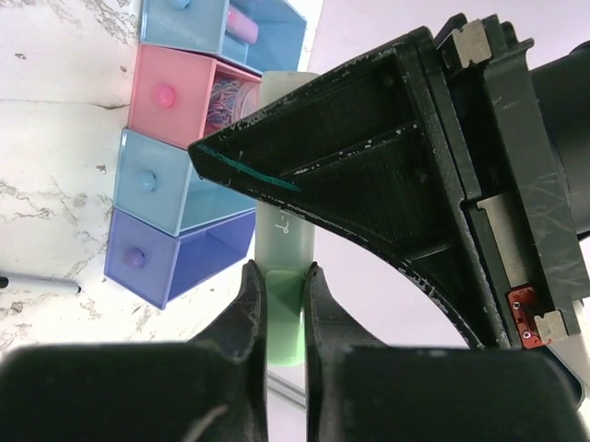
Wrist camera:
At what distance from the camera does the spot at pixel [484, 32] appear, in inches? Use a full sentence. Measured from the camera, the spot at pixel [484, 32] is 3.3 in away.
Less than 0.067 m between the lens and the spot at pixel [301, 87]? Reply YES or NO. NO.
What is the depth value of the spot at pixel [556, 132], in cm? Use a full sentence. The estimated depth of the spot at pixel [556, 132] from the camera is 9.8 cm.
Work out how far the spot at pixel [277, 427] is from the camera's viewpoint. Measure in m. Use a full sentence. In this image, the depth of the spot at pixel [277, 427] is roughly 0.719 m.
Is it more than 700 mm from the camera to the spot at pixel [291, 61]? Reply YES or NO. NO.
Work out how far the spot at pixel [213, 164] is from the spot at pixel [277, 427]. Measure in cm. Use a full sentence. The estimated distance from the spot at pixel [277, 427] to the spot at pixel [213, 164] is 73.2 cm.
